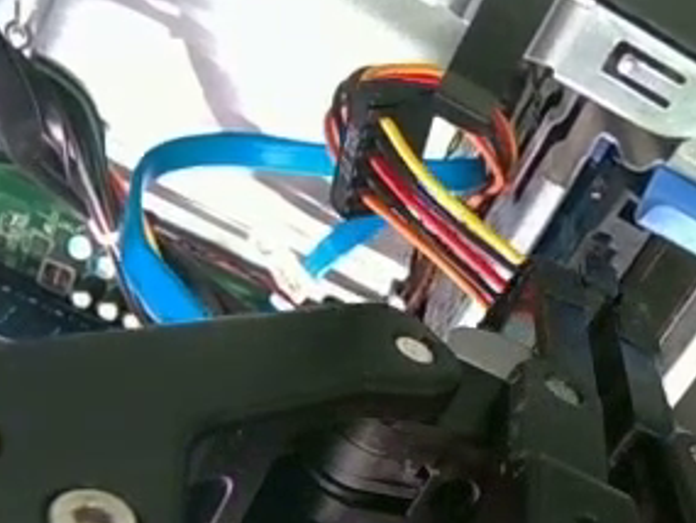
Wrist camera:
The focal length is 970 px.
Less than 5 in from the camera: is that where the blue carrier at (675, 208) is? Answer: no
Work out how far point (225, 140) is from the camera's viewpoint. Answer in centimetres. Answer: Depth: 20.5 cm.
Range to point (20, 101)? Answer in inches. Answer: Around 8.7 in.
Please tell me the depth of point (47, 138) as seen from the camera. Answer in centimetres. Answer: 26.0 cm from the camera.
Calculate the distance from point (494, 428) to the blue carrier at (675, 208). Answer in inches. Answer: My estimate is 2.4 in.
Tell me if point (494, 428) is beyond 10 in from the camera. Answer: no
